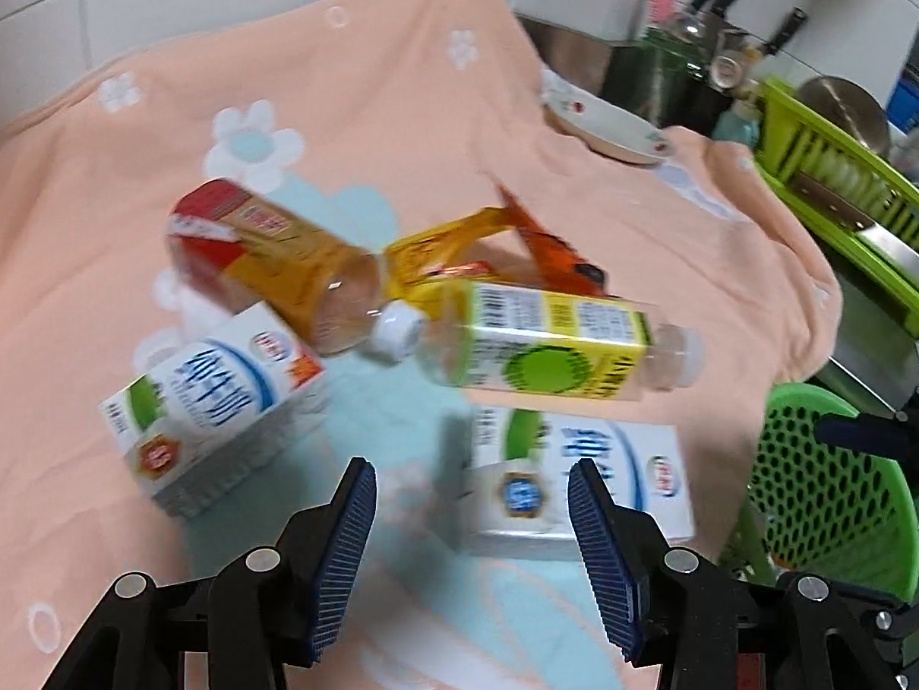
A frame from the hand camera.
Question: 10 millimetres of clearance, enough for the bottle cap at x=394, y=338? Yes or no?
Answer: No

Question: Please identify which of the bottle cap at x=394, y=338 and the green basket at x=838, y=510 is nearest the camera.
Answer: The bottle cap

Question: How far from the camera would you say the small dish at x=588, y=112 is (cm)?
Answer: About 60.4 centimetres

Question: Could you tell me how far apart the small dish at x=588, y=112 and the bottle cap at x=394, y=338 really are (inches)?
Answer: About 21.2 inches

